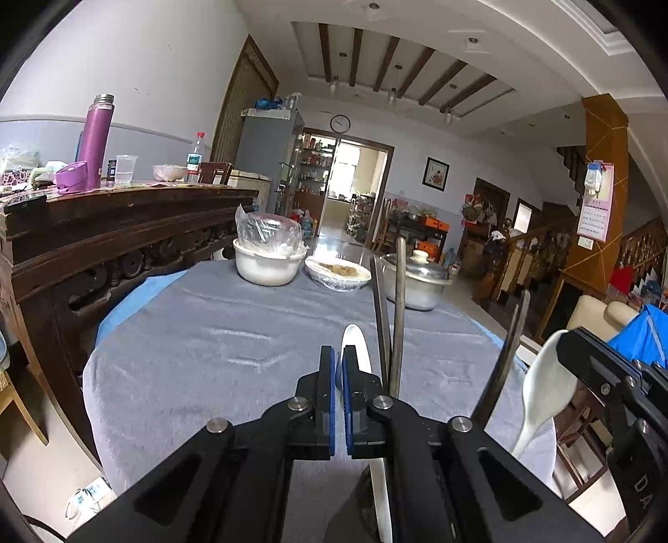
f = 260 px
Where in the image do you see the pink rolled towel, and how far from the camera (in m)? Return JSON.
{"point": null, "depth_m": null}

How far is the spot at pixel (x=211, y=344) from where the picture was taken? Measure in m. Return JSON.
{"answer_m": 0.34}

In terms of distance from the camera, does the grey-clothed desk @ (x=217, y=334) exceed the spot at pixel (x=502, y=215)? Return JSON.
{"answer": false}

